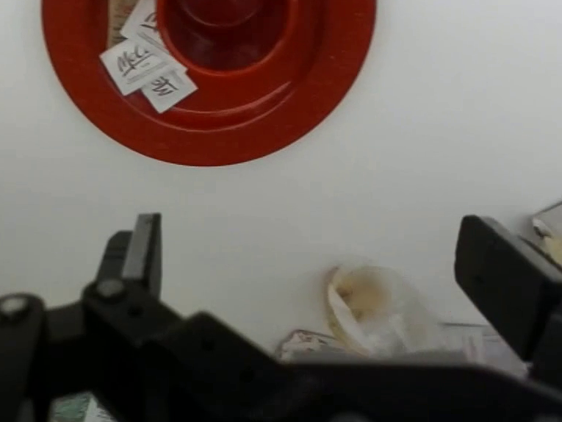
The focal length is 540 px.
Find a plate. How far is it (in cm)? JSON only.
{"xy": [204, 150], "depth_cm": 50.3}
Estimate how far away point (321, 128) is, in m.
0.50
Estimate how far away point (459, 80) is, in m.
0.47
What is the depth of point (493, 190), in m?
0.54
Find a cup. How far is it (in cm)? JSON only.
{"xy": [225, 10], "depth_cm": 42.7}
